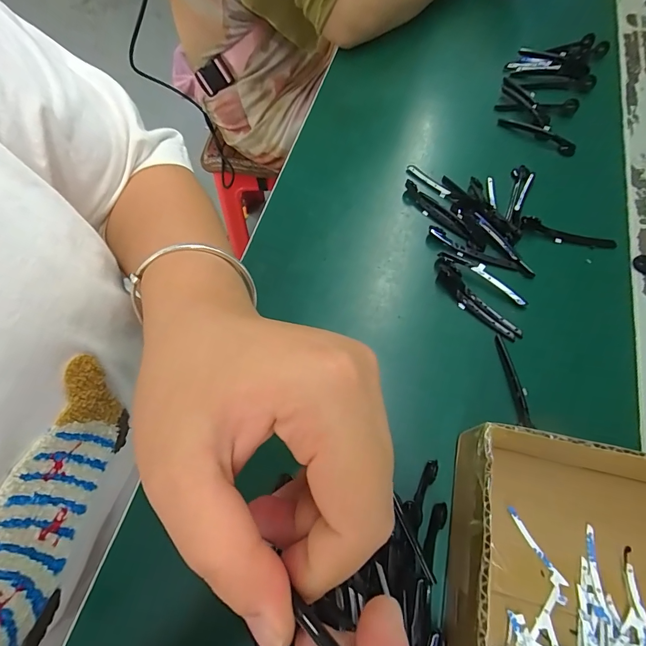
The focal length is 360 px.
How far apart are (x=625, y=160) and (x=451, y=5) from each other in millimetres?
290

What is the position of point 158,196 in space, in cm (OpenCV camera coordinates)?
(-10.9, -8.4, 24.2)

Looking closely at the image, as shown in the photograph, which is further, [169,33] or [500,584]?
[169,33]

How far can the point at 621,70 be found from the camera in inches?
14.77

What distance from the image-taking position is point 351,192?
330mm

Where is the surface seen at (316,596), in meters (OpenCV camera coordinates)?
(-0.002, 0.076, 0.101)

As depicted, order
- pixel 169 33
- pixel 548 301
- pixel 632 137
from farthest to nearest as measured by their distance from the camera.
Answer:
pixel 169 33 > pixel 632 137 > pixel 548 301

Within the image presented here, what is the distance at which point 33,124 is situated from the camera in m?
0.176

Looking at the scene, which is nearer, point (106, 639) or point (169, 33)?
point (106, 639)

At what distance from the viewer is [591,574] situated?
0.197 meters

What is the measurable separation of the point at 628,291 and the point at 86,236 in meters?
0.369

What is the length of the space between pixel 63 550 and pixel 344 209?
0.980ft

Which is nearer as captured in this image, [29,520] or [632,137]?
[29,520]

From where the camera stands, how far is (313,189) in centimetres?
33.5

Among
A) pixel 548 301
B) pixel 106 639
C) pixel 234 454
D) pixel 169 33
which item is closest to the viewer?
pixel 234 454

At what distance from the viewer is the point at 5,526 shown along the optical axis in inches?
6.29

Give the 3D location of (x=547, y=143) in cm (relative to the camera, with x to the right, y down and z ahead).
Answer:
(20.7, -16.6, 33.6)

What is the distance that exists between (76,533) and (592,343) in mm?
384

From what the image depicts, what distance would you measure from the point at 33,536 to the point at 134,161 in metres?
0.217

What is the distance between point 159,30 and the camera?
1492mm

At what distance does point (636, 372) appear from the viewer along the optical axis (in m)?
0.293

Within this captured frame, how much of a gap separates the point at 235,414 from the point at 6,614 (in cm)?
15.8

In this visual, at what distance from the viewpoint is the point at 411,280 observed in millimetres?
291
